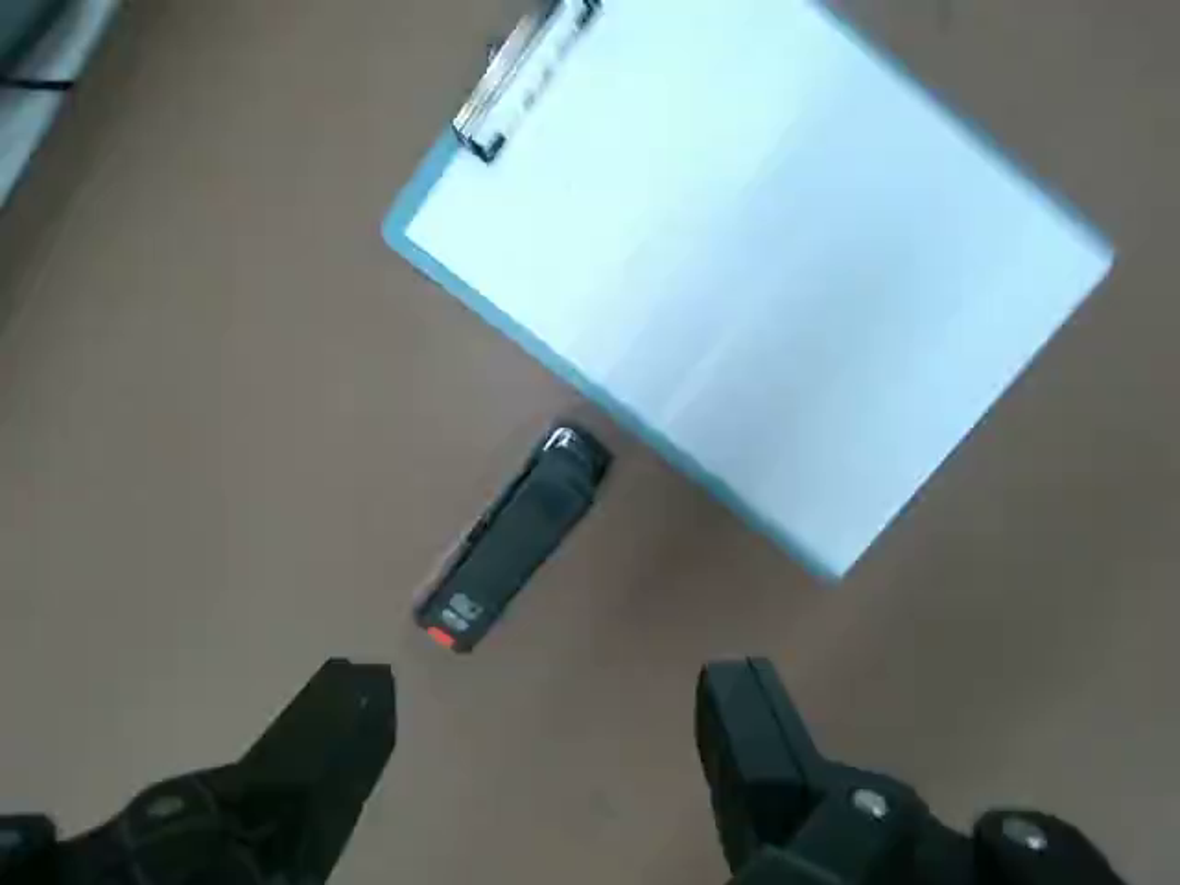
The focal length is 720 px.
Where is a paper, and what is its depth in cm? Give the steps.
Position in the image: (755, 259)
Edge pixels: (503, 48), (984, 412)
Span in pixels = √((984 − 503)² + (412 − 48)²) = 603 px
True span ≈ 30.7 cm
Depth = focal length × true span / span in pixels = 720 × 30.7 / 603 = 36.7 cm
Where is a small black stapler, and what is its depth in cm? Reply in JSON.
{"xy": [517, 541], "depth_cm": 32.2}
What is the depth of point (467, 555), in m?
0.33
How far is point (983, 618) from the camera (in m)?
0.39
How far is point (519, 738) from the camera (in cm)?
41.2
